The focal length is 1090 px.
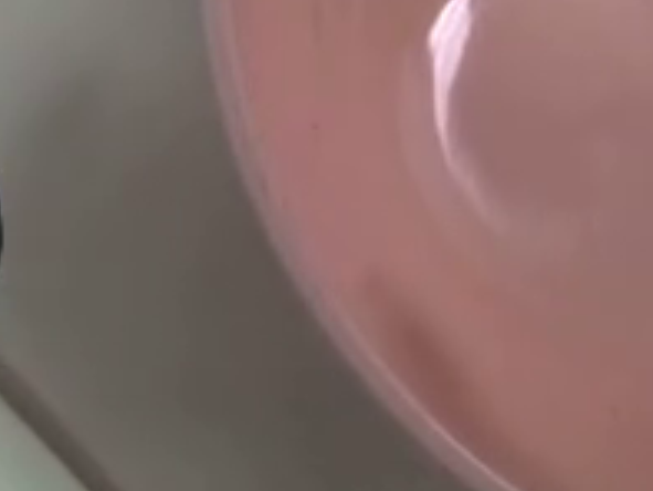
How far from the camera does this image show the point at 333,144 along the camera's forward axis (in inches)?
6.48

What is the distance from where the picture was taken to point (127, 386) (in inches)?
7.48

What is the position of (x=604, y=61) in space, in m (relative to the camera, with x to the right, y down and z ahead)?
(0.051, -0.034, 0.195)

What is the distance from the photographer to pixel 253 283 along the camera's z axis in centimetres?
19.6

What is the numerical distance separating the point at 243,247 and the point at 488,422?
6.1 centimetres

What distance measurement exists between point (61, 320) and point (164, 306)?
1.8 cm

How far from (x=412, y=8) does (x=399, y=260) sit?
45 mm

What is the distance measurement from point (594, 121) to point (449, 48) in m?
0.030

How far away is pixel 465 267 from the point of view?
18.2 centimetres

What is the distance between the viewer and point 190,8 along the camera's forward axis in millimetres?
203

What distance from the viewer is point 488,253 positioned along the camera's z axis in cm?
18.6

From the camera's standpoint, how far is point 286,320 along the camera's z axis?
7.72 inches

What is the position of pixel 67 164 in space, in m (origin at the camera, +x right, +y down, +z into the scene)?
(-0.046, -0.015, 0.195)

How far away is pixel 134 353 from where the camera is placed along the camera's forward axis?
0.191m

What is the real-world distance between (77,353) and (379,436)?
0.182ft

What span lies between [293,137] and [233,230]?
0.055 meters

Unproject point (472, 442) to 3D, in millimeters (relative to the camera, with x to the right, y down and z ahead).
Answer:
(18, 24, 130)

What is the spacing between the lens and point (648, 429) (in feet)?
0.542
